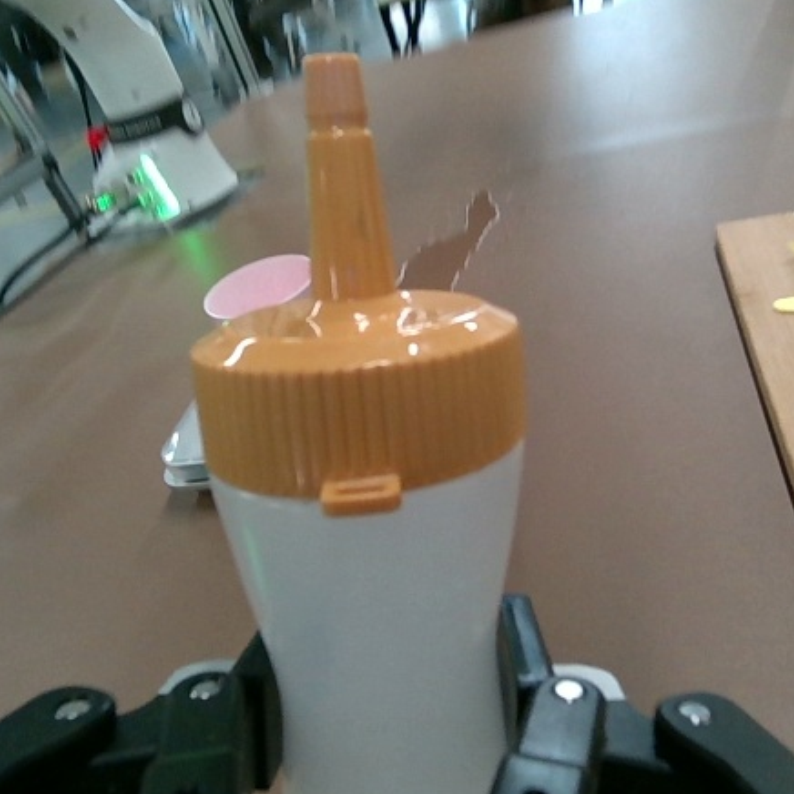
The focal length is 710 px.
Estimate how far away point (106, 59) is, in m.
0.890
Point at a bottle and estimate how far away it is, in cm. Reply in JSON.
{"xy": [370, 538], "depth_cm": 9.2}
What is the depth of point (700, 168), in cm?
71.0
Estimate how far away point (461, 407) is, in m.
0.092
